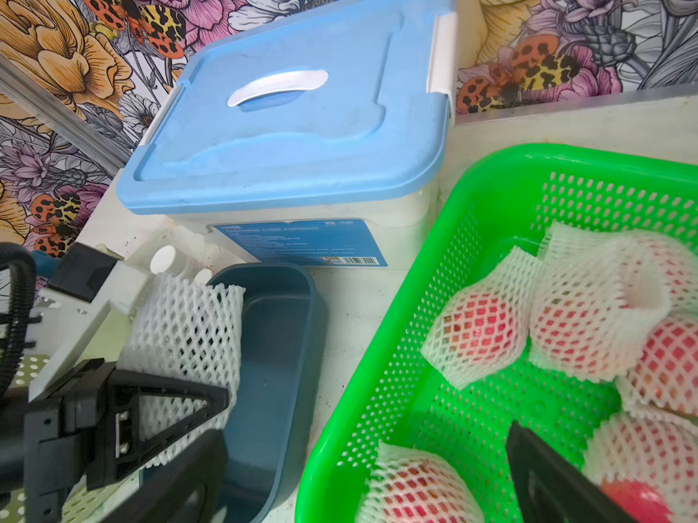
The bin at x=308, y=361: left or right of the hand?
left
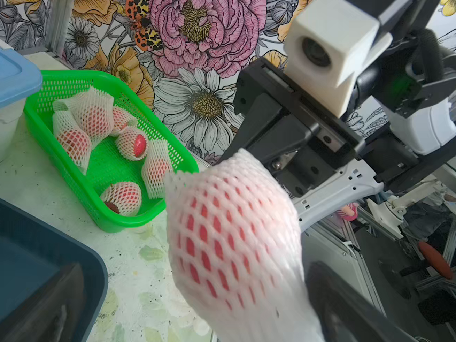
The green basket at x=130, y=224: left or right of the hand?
left
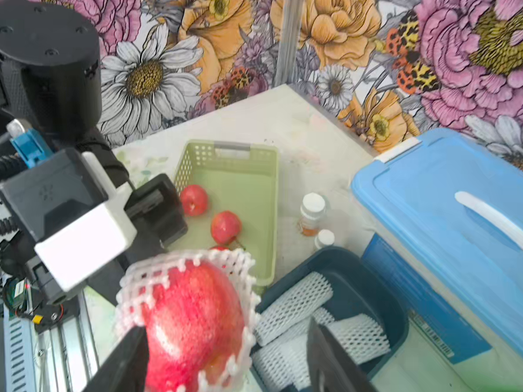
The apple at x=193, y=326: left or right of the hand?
left
